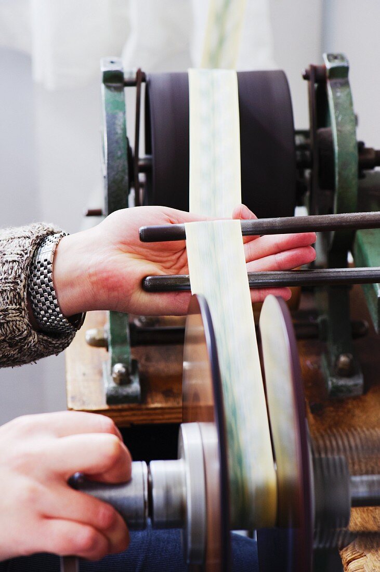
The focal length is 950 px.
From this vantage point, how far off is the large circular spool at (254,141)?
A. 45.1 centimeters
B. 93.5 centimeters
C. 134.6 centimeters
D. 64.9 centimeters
C
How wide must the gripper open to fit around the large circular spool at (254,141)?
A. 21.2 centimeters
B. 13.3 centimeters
A
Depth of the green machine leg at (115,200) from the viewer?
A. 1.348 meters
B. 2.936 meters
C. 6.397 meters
A
